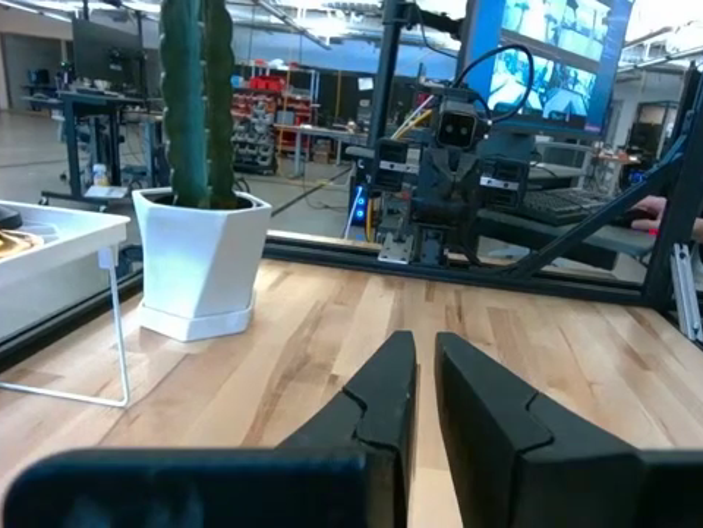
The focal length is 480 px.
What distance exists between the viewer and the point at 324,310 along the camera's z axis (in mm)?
477

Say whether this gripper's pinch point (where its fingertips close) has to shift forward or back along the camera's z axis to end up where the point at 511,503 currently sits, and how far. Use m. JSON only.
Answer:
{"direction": "back", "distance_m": 0.048}

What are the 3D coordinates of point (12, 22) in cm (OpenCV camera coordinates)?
(-275.1, -196.2, 404.1)

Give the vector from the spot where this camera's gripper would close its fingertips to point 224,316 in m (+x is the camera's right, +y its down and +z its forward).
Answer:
(-0.135, 0.028, 0.343)

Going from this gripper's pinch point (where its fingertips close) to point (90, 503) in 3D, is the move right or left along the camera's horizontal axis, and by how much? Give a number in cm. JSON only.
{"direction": "left", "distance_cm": 3.8}

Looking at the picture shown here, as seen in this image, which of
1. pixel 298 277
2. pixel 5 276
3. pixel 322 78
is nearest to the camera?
pixel 5 276

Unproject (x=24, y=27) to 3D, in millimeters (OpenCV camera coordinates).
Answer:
(-2659, -1928, 4036)

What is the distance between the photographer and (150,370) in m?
0.372

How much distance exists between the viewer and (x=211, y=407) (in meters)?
0.339

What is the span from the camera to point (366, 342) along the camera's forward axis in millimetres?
427

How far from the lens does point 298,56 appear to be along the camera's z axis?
3955 millimetres

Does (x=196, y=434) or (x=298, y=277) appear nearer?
(x=196, y=434)

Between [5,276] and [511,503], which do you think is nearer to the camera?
[511,503]

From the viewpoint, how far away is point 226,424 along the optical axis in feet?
1.051

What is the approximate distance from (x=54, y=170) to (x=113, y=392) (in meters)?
3.863

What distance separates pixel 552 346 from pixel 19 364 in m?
0.470

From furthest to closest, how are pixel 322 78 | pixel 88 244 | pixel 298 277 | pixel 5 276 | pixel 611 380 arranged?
pixel 322 78 → pixel 298 277 → pixel 611 380 → pixel 88 244 → pixel 5 276

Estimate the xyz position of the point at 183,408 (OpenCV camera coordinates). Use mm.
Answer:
(-116, 100, 336)

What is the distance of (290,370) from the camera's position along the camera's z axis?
0.384 m

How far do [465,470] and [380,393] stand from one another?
0.022m

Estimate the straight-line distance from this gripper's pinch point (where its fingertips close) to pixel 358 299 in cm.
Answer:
39.4

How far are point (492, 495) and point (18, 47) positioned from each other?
522.4cm

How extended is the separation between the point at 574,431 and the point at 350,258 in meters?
0.584

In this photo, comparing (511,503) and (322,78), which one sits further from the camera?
(322,78)

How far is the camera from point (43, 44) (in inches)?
160.38

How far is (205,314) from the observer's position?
0.464 m

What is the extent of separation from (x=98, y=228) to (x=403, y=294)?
30.2 centimetres
